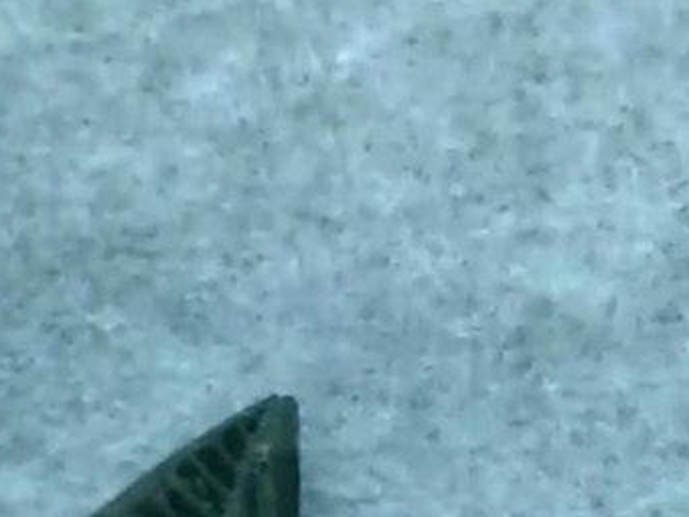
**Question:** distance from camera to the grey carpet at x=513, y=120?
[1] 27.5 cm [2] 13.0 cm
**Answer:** 2

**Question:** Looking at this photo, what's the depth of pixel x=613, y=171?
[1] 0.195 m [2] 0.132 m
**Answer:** 2

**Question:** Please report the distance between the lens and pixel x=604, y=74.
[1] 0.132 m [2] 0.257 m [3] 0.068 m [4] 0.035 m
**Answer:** 1

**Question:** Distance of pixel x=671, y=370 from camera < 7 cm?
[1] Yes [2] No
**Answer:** 2

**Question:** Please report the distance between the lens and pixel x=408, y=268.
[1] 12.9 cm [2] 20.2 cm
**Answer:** 1

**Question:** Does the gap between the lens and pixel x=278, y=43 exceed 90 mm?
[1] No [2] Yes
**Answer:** 2

